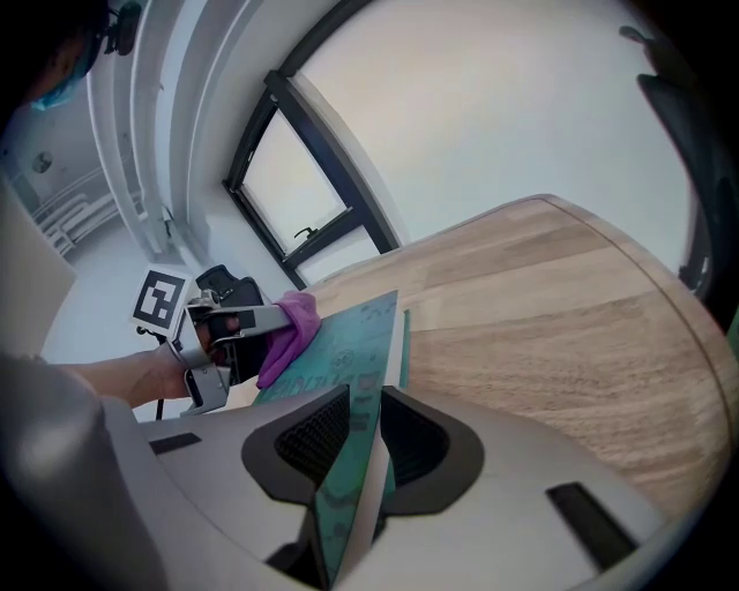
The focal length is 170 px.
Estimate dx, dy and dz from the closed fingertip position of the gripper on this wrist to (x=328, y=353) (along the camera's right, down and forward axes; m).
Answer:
(-0.030, 0.000, 0.049)

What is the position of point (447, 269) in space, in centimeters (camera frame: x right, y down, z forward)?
(11.8, -4.0, 24.7)

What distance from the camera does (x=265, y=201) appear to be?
1041mm

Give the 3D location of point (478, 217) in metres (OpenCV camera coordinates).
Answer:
(0.256, -0.183, 0.348)

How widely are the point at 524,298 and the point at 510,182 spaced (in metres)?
0.715

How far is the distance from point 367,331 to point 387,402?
0.068 m

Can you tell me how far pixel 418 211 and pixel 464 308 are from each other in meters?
0.721

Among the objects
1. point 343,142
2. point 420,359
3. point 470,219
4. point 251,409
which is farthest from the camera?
point 343,142

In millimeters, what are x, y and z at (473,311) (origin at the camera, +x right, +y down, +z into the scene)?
(104, 15, 158)

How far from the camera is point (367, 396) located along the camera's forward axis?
0.109 metres

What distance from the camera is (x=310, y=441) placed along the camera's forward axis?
6.2 centimetres

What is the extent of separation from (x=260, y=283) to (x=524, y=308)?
1380 millimetres

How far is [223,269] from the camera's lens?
931 mm

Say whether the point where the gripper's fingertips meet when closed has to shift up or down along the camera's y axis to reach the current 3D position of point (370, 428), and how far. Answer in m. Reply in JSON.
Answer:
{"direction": "down", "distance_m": 0.029}

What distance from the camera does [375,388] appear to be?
111 mm

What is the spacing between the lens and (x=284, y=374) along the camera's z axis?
6.75 inches

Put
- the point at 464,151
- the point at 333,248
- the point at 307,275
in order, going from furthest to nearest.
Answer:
the point at 307,275 > the point at 333,248 > the point at 464,151

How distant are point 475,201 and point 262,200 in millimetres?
1306

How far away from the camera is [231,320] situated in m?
0.150

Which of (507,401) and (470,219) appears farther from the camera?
(470,219)

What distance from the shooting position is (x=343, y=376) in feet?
0.423

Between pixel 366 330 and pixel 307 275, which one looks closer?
pixel 366 330

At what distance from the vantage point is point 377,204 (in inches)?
30.57

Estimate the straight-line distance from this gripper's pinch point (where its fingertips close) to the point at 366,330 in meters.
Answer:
0.052

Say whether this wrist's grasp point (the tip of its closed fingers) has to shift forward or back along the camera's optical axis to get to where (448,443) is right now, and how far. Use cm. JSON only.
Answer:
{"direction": "back", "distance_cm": 6.0}

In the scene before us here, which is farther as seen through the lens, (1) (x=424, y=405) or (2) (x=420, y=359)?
(2) (x=420, y=359)

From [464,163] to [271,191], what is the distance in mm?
1115
